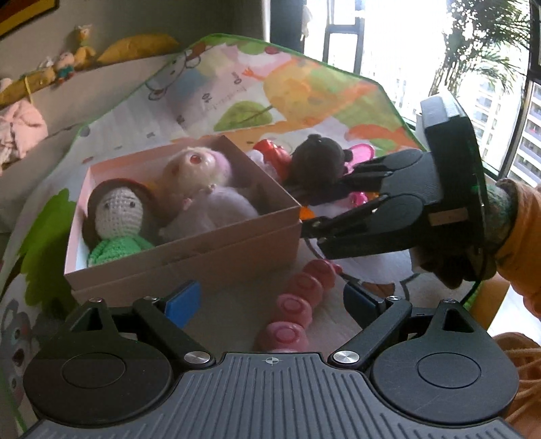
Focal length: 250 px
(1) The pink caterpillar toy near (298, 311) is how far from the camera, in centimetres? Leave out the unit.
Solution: 17.6
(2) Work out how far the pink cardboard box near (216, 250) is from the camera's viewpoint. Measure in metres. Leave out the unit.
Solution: 0.185
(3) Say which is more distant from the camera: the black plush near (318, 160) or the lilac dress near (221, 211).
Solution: black plush
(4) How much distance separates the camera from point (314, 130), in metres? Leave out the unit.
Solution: 0.579
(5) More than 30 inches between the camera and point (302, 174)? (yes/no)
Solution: no
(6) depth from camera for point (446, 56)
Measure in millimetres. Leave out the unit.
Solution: 1228
